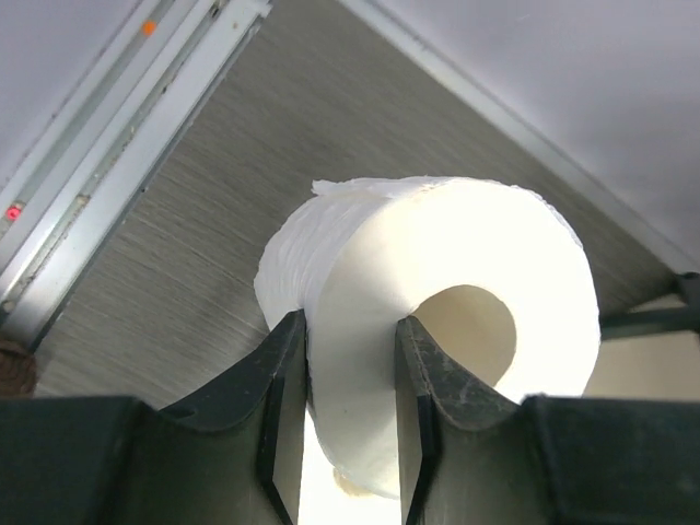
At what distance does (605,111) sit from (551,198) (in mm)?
84

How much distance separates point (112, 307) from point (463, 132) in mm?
295

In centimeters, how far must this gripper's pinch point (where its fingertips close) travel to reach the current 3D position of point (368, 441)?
3.6

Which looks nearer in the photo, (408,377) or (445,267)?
(408,377)

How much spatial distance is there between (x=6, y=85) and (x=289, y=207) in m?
0.200

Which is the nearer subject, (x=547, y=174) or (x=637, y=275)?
(x=547, y=174)

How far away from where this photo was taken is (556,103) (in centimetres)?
37.5

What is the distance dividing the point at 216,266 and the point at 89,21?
0.625ft

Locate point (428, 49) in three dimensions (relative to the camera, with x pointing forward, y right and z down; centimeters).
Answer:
(38.1, 6.4, -17.3)

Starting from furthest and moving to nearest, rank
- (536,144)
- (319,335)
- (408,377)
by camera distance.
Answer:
1. (536,144)
2. (319,335)
3. (408,377)

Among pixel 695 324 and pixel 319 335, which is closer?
pixel 319 335

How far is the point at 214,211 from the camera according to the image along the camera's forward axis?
0.333 m

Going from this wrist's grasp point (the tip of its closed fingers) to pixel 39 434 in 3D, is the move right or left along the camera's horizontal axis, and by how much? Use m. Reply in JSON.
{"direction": "left", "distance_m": 0.021}

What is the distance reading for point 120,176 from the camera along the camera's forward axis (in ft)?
1.066

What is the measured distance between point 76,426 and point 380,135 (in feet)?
1.161

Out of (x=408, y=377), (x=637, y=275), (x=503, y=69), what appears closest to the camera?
(x=408, y=377)

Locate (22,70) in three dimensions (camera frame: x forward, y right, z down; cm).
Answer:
(31.4, -21.7, -12.7)

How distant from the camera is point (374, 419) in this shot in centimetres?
14.1

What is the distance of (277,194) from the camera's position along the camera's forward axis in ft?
1.130

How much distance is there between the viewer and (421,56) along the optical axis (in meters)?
0.379

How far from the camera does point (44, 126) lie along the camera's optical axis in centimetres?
32.3

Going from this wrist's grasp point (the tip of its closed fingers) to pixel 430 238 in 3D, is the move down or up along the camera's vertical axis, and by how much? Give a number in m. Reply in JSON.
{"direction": "up", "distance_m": 0.025}

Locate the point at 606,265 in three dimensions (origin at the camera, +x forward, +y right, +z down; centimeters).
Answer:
(42.9, 23.6, 0.2)

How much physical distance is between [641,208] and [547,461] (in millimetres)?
481

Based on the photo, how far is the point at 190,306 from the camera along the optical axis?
1.077 ft

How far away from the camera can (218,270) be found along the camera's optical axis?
33.3 cm

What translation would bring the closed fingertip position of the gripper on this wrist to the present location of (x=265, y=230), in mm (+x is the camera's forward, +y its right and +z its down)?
(192, -60, -42)
